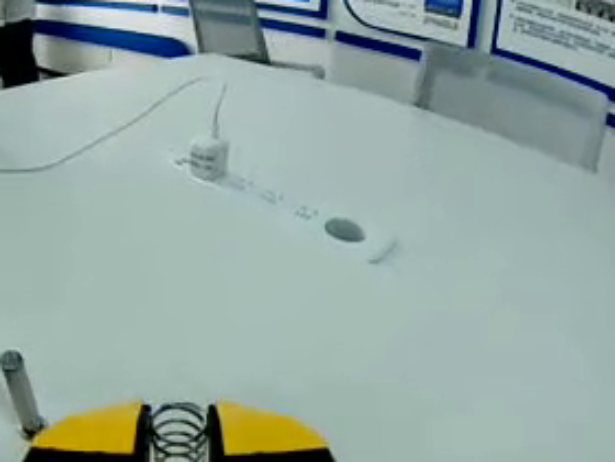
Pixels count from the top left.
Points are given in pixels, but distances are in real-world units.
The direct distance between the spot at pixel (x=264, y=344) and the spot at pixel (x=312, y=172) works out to 29.3cm.
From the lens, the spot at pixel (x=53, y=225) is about 36.5cm away.
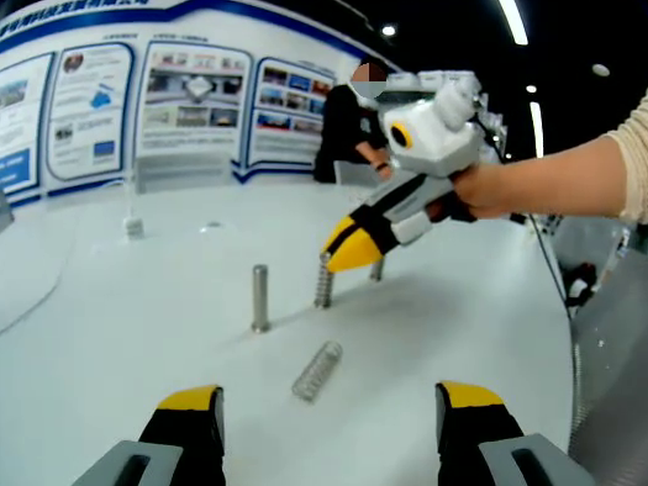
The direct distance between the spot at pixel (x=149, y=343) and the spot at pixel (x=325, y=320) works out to 16.1cm.
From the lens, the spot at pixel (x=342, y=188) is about 132.0cm away.
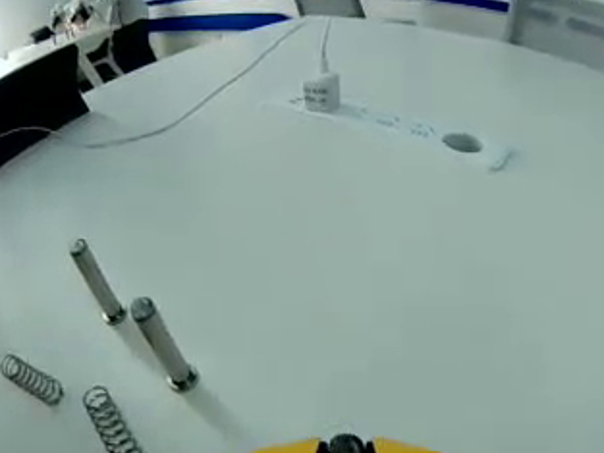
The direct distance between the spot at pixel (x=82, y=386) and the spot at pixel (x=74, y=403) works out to 1.2cm.
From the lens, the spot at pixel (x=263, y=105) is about 48.3cm away.
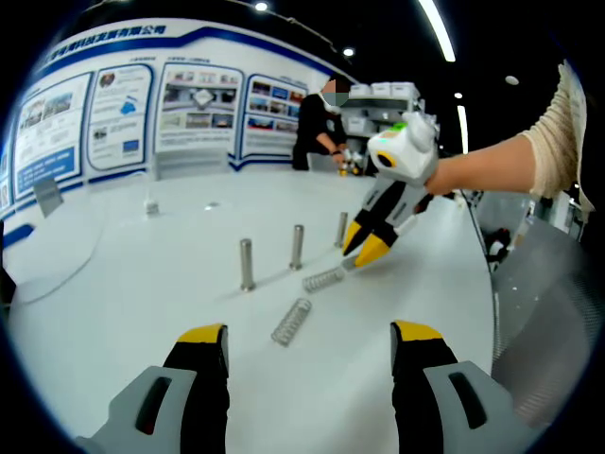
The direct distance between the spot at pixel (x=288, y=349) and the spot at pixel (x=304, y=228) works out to 26.8cm.
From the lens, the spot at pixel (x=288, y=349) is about 14.5cm away.
